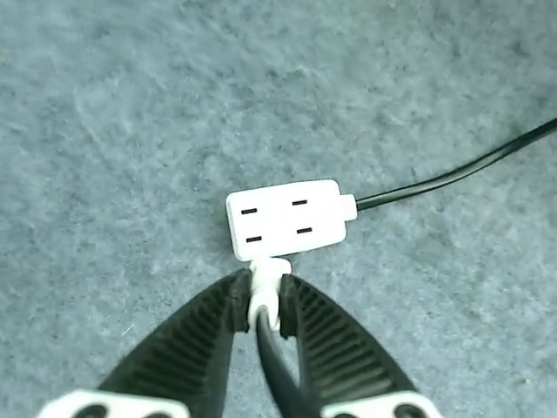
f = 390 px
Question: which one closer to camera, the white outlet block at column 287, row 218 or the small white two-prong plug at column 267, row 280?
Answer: The small white two-prong plug.

